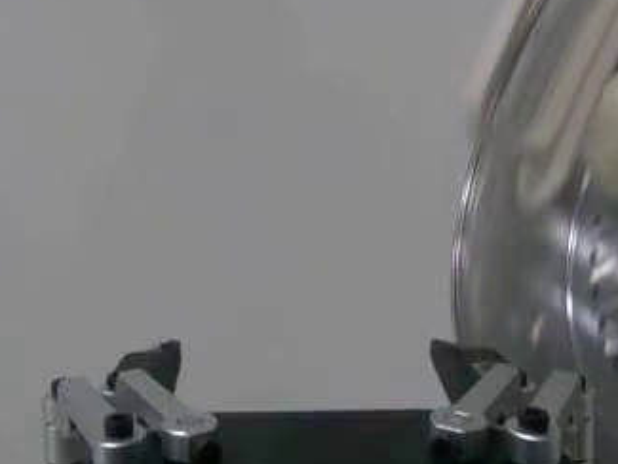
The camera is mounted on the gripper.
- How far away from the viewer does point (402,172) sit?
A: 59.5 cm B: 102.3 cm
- A
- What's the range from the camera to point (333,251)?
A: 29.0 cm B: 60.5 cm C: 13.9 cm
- B
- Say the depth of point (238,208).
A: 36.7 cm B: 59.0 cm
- B
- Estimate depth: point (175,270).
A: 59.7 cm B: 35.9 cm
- A
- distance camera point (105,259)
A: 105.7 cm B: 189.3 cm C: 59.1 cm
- C
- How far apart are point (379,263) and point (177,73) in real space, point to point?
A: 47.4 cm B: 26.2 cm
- B
